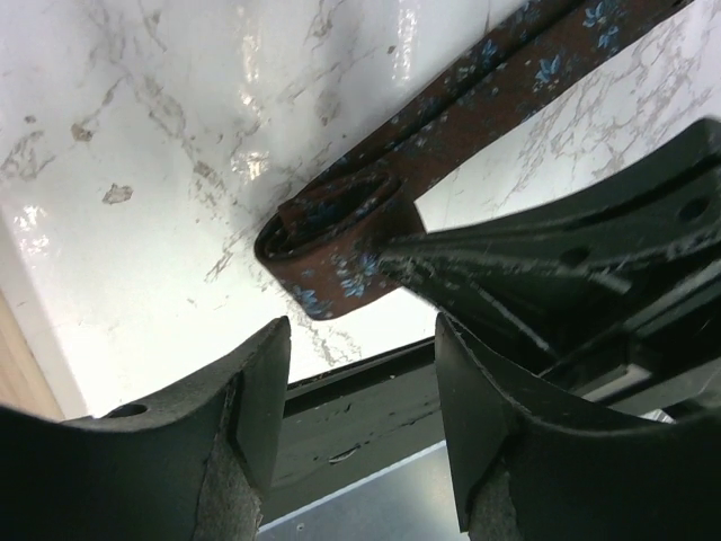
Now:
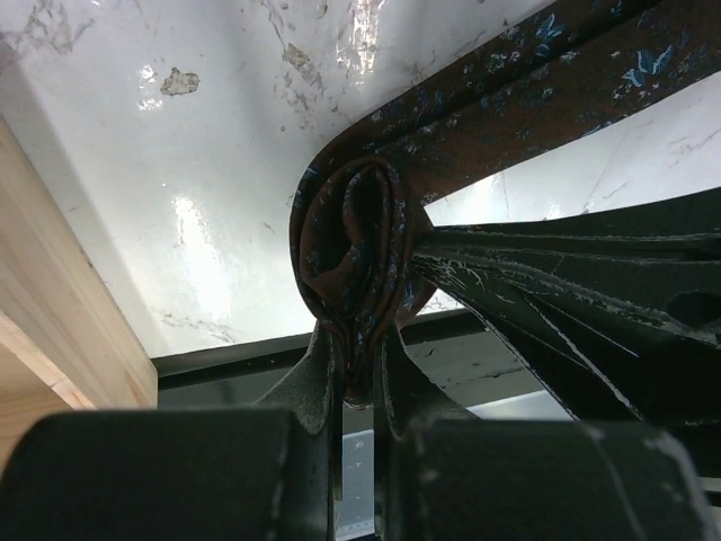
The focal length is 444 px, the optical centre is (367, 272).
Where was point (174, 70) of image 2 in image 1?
[113, 185]
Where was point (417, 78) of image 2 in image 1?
[292, 176]
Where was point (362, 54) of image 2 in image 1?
[250, 164]
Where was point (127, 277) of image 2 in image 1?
[65, 364]
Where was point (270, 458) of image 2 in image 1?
on the gripper
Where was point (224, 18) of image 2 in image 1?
[150, 148]
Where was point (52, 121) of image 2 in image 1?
[12, 231]
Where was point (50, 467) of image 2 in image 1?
on the gripper
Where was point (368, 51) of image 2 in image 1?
[254, 161]
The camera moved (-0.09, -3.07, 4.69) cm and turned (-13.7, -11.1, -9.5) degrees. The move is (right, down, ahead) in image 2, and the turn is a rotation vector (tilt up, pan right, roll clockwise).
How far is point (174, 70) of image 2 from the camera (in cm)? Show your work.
Match in image 1: (113, 185)
Lens distortion: small
With the camera's turn undone = (113, 185) rotated by (13.7, 11.1, 9.5) degrees = (227, 45)
Parallax in x = 227 − 174 = 53 px
Pixels from centre = 227 − 367 = -140 px
Depth = (focal length × move right − pixels from centre × move ahead) / parallax = (444 × (-0.09) − (-140) × 4.69) / 53 = (-39.96 − (-656.6)) / 53 = 616.64 / 53 = 11.6 cm
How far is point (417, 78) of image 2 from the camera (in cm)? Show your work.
Match in image 1: (292, 176)
Lens distortion: small
With the camera's turn undone = (292, 176) rotated by (13.7, 11.1, 9.5) degrees = (403, 53)
Parallax in y = 53 − 78 = -25 px
Pixels from centre = 53 − 272 = -219 px
Depth = (focal length × move down − pixels from centre × move ahead) / parallax = (444 × (-3.07) − (-219) × 4.69) / (-25) = (-1363.08 − (-1027.11)) / (-25) = -335.97 / (-25) = 13.4 cm
